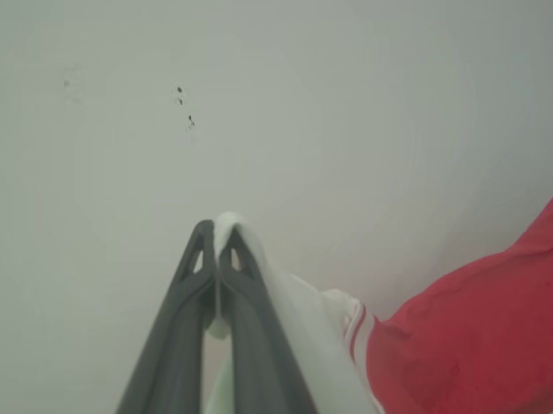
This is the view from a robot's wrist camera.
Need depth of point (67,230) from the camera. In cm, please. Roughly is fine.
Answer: It's about 34 cm away.
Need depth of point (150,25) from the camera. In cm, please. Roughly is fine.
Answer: It's about 35 cm away.
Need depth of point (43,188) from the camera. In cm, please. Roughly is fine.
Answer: It's about 33 cm away.
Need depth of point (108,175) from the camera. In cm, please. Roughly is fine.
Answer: It's about 35 cm away.
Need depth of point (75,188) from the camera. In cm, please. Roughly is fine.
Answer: It's about 34 cm away.
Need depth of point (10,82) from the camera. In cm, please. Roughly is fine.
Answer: It's about 31 cm away.
